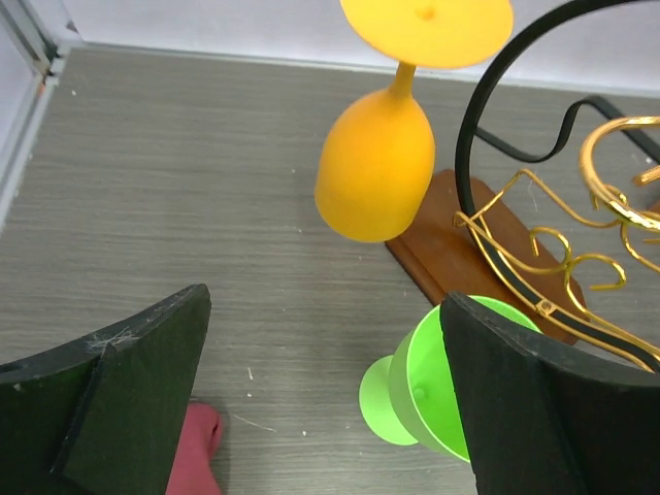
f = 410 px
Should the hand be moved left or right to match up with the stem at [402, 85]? Hmm, right.
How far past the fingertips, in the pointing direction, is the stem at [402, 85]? About 11.9 cm along the axis.
